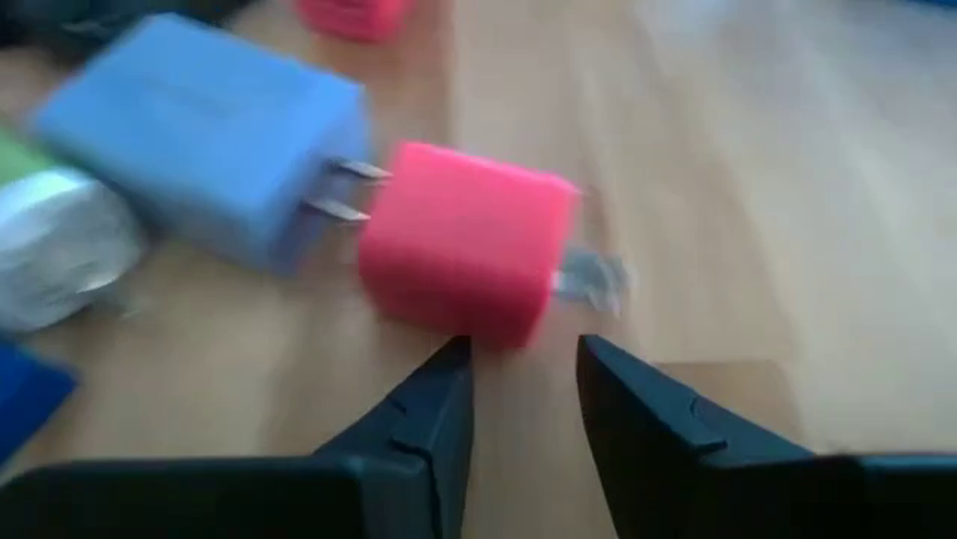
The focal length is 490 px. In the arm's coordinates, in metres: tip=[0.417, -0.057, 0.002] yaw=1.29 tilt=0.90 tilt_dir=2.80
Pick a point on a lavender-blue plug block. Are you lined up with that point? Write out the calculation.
Lavender-blue plug block: at (210, 142)
Where the gripper would land if it went straight down: (533, 353)
Error right in the image ≈ -0.075 m
Error up in the image ≈ 0.039 m
Image right, in the arm's axes = (cos(yaw), sin(yaw)) = (cos(1.29), sin(1.29)) = (0.277, 0.961)
Image up, in the arm's axes = (-sin(yaw), cos(yaw)) = (-0.961, 0.277)
Move = error right × image right + error up × image up = -0.075 × (0.277, 0.961) + 0.039 × (-0.961, 0.277) = (-0.058, -0.061) m
Target = tip + move = (0.417, -0.057) + (-0.058, -0.061) = (0.359, -0.118) m
Distance to move = √((-0.058)² + (-0.061)²) = 0.084 m
Lined up (within 0.02 m)? 0.084 ≥ 0.02, so no
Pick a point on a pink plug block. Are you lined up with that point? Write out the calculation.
Pink plug block: at (467, 238)
Where the gripper would land if it went straight down: (533, 353)
Error right in the image ≈ -0.017 m
Error up in the image ≈ 0.015 m
Image right, in the arm's axes = (cos(yaw), sin(yaw)) = (cos(1.29), sin(1.29)) = (0.277, 0.961)
Image up, in the arm's axes = (-sin(yaw), cos(yaw)) = (-0.961, 0.277)
Move = error right × image right + error up × image up = -0.017 × (0.277, 0.961) + 0.015 × (-0.961, 0.277) = (-0.019, -0.012) m
Target = tip + move = (0.417, -0.057) + (-0.019, -0.012) = (0.398, -0.069) m
Distance to move = √((-0.019)² + (-0.012)²) = 0.022 m
Lined up (within 0.02 m)? 0.022 ≥ 0.02, so no
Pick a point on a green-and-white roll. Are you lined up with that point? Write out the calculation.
Green-and-white roll: at (44, 238)
Where the gripper would land if it went straight down: (533, 353)
Error right in the image ≈ -0.099 m
Error up in the image ≈ 0.013 m
Image right, in the arm's axes = (cos(yaw), sin(yaw)) = (cos(1.29), sin(1.29)) = (0.277, 0.961)
Image up, in the arm's axes = (-sin(yaw), cos(yaw)) = (-0.961, 0.277)
Move = error right × image right + error up × image up = -0.099 × (0.277, 0.961) + 0.013 × (-0.961, 0.277) = (-0.040, -0.092) m
Target = tip + move = (0.417, -0.057) + (-0.040, -0.092) = (0.377, -0.149) m
Distance to move = √((-0.040)² + (-0.092)²) = 0.100 m
Lined up (within 0.02 m)? 0.100 ≥ 0.02, so no
